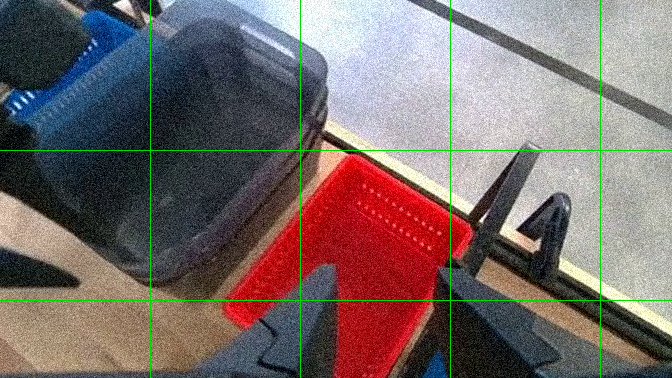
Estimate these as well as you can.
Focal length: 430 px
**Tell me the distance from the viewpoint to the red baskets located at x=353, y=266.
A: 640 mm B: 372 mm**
B: 372 mm

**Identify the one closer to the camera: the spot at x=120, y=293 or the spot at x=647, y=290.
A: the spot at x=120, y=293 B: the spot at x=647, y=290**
A: the spot at x=120, y=293

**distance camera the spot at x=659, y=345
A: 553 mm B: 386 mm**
B: 386 mm

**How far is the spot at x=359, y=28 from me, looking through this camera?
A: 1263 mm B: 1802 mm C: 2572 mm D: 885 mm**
B: 1802 mm

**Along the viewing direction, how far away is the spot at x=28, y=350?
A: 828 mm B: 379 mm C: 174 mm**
B: 379 mm

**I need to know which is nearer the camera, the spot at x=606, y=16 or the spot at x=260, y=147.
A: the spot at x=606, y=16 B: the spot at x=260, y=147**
B: the spot at x=260, y=147

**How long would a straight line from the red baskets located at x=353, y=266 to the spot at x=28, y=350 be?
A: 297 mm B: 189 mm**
A: 297 mm

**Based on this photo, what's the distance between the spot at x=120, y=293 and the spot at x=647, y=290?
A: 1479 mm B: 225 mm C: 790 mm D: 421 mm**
A: 1479 mm

